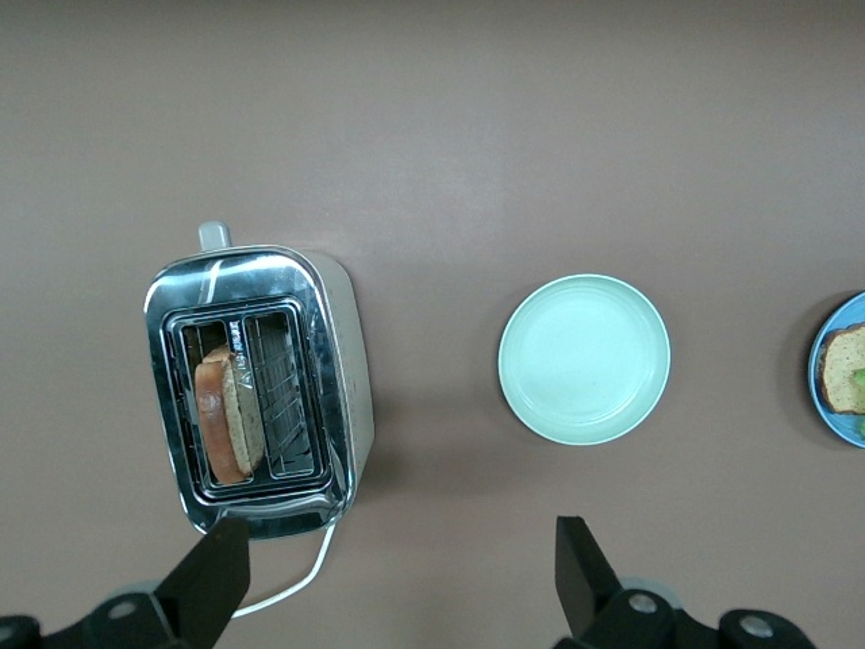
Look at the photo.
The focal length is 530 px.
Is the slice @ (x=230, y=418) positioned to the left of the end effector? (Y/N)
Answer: Y
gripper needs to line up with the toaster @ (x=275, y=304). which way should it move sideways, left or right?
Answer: left
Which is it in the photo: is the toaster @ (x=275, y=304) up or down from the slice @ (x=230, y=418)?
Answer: up
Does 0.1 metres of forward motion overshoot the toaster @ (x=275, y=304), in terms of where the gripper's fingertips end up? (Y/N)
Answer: N
